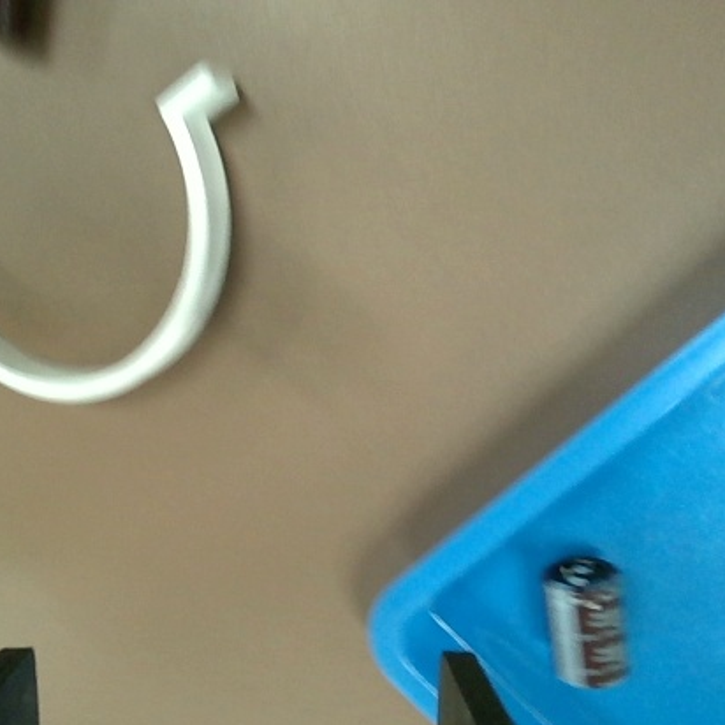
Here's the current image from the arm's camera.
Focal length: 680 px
how wide would u say the electrolytic capacitor at pixel <581, 585> is
Use inches.
1.1 inches
What's the end-to-end length of the electrolytic capacitor at pixel <581, 585> in inches?
2.2 inches
